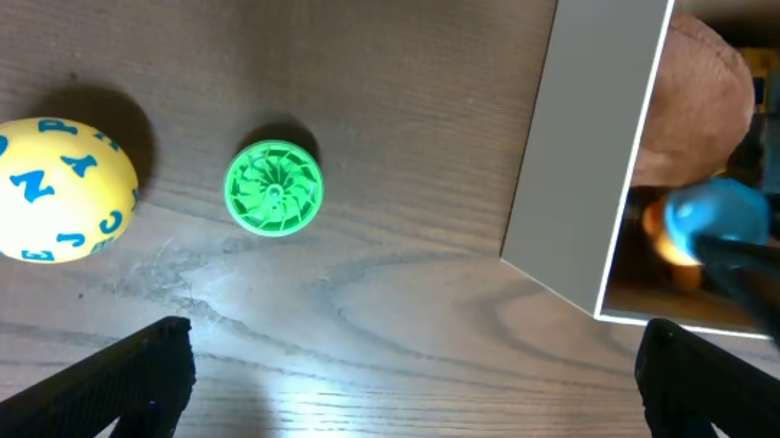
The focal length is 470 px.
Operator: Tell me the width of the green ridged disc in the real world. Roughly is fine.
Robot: Around 51 mm.
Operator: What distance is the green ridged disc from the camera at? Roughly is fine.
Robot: Around 247 mm.
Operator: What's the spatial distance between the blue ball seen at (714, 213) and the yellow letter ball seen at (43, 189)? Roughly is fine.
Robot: Around 319 mm.
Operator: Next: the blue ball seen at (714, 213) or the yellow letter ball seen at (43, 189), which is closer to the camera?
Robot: The yellow letter ball.
